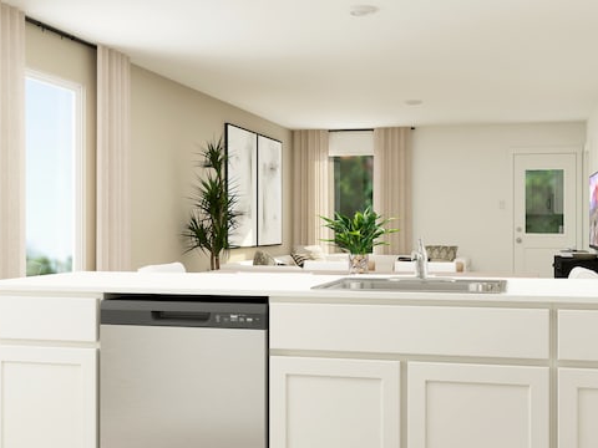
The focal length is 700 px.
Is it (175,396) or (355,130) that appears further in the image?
(355,130)

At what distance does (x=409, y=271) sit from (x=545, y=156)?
486 centimetres

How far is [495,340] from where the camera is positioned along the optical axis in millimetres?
2273

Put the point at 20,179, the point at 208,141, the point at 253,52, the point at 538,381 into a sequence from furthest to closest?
the point at 208,141
the point at 253,52
the point at 20,179
the point at 538,381

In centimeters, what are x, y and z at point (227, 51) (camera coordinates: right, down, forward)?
(-56, -136, 554)

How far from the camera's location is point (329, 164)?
10.6 m

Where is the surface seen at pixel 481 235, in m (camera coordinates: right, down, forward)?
(2.57, 0.17, 9.82)

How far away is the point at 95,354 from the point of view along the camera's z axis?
8.55 feet

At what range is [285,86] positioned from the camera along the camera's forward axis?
698 cm

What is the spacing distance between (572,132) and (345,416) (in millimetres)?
8248

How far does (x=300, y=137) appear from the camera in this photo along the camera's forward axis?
34.5 ft

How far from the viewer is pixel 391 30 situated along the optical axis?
16.1 feet

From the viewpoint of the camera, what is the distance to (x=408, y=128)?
32.9 ft

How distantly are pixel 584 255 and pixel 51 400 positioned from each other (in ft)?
19.6

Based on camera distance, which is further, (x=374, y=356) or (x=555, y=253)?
(x=555, y=253)

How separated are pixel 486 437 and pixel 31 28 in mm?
3986

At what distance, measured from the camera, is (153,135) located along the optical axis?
6.39 m

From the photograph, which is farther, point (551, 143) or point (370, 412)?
point (551, 143)

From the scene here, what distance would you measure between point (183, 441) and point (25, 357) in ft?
2.23

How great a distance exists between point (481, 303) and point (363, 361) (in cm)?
44

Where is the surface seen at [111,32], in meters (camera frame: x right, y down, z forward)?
(-1.33, -1.36, 5.03)

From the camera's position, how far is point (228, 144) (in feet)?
26.3

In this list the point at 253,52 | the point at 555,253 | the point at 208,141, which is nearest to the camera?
the point at 253,52
